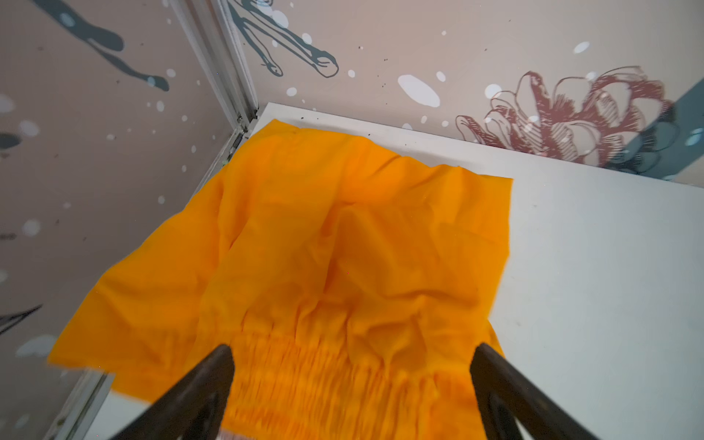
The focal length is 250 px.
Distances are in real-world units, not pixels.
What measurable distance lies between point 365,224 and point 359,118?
0.228 meters

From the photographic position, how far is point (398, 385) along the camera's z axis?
161mm

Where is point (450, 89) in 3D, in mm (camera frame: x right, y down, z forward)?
(131, -153, 325)

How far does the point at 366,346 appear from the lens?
17.2 cm

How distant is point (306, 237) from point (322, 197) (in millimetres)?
38

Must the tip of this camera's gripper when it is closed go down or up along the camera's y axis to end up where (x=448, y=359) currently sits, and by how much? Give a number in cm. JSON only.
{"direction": "down", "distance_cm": 3.8}

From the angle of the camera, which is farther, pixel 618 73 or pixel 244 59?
pixel 244 59

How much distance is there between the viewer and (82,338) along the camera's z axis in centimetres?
16.3

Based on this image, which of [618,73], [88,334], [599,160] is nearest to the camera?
[88,334]

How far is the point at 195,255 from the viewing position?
0.202 m

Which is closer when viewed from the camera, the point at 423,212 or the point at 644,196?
the point at 423,212

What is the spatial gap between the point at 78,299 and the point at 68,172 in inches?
4.69

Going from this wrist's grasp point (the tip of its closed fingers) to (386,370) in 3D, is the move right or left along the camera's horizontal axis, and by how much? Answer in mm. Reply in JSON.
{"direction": "right", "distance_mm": 25}

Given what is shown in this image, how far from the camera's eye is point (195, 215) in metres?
0.209

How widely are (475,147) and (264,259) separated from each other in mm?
317

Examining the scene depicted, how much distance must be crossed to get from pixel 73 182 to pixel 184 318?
164 millimetres

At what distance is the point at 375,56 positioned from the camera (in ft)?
1.026

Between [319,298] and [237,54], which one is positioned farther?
[237,54]

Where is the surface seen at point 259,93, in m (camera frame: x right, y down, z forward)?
(-0.145, -0.180, 0.395)

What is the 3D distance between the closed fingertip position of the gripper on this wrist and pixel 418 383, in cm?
9.5

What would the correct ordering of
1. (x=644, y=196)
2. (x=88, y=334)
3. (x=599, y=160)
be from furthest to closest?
(x=599, y=160), (x=644, y=196), (x=88, y=334)

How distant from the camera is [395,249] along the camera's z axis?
0.207 metres

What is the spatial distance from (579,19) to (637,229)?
238mm

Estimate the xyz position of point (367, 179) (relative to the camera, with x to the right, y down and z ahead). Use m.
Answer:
(0.018, -0.033, 0.250)

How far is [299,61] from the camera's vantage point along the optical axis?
0.340 m

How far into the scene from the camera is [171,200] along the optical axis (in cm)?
33.1

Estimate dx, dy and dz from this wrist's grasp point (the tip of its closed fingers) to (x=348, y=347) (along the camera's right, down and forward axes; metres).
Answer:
(0.000, 0.036, 0.079)
